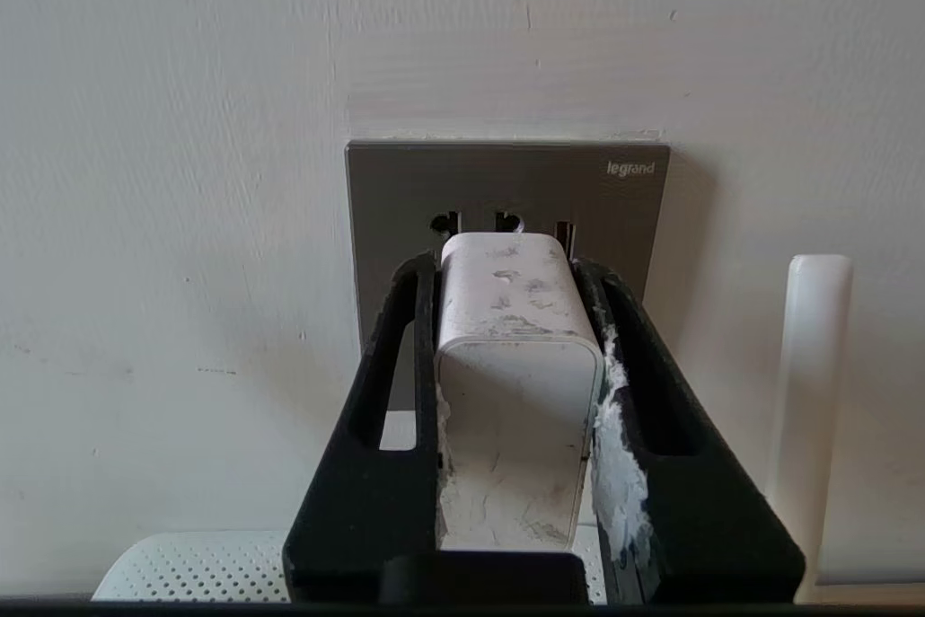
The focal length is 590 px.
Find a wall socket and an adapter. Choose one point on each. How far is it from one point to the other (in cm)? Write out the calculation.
Wall socket: pixel (392, 186), depth ≈ 15.7 cm
Adapter: pixel (518, 366), depth ≈ 9.2 cm
Offset in the image plane ≈ 4.9 cm
Depth offset = 15.7 − 9.2 = 6.5 cm
Distance = √(offset in the image plane² + depth offset²) = √(4.9² + 6.5²) = 8.1 cm
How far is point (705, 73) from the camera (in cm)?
15.1
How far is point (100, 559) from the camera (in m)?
0.231
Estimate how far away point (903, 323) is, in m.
0.186
